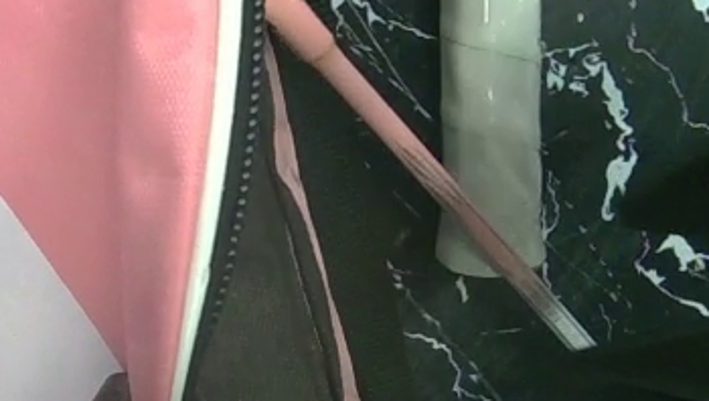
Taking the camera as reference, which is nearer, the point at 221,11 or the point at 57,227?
the point at 221,11

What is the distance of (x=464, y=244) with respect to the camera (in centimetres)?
26.8

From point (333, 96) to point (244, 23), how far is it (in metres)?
0.145

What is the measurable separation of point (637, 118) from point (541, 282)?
59mm

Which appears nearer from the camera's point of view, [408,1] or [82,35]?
[82,35]

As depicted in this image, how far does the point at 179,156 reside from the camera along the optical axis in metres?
0.110

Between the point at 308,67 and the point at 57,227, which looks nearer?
the point at 57,227

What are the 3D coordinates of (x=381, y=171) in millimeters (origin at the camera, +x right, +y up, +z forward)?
(7, 8, 268)

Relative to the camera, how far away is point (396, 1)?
260mm

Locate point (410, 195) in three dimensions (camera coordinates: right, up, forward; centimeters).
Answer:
(1.5, 0.1, 27.4)

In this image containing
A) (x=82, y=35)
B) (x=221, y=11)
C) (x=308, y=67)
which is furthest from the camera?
(x=308, y=67)

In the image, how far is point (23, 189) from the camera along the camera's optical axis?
0.656ft

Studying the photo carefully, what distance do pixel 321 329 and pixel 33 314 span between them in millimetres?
92

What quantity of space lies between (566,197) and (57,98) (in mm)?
169

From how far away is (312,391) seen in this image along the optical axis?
27.0cm

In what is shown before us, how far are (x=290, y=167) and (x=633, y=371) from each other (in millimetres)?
104

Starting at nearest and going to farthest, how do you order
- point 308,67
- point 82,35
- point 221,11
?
point 221,11 → point 82,35 → point 308,67

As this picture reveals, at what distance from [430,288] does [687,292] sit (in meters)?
0.100

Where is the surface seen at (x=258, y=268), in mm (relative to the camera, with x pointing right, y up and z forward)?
(-28, -19, 251)

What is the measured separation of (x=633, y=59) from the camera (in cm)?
29.8

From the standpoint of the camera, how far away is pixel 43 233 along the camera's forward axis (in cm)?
20.3

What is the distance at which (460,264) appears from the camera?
0.900 ft

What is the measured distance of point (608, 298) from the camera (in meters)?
0.315
